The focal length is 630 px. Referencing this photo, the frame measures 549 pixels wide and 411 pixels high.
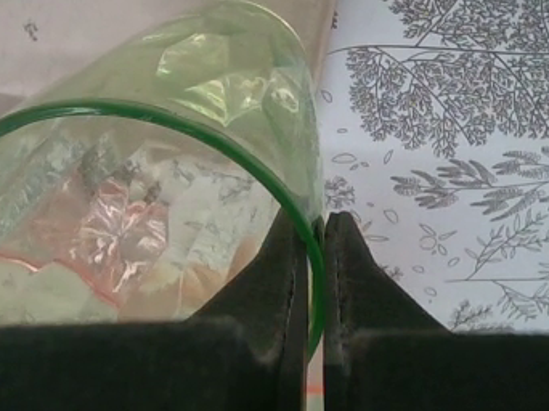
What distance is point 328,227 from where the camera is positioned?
131 millimetres

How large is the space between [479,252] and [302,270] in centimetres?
23.2

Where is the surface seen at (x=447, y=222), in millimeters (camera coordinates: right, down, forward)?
(86, 8, 310)

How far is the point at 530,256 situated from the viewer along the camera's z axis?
1.031ft

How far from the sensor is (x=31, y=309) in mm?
167

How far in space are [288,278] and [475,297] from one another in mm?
252

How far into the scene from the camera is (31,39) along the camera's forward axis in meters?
0.282

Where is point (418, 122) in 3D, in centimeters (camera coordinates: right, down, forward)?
(6.7, -3.8, 28.8)

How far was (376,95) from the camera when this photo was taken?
0.284 m

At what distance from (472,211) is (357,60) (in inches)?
3.76

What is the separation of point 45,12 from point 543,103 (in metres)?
0.226

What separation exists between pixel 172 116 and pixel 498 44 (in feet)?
0.650

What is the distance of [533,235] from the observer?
309 millimetres

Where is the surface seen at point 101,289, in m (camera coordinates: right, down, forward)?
(-0.047, 0.023, 0.183)

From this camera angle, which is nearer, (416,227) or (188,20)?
(188,20)

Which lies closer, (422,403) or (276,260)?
(422,403)

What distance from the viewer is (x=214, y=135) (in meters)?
0.119

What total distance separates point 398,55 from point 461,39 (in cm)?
2.9

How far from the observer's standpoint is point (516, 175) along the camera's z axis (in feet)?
0.970

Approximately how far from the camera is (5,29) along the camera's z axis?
0.281 metres

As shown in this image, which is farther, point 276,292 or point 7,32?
point 7,32

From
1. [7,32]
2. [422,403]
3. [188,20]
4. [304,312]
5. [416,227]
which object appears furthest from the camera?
[416,227]

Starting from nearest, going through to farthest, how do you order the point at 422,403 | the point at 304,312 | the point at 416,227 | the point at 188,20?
the point at 422,403 < the point at 304,312 < the point at 188,20 < the point at 416,227
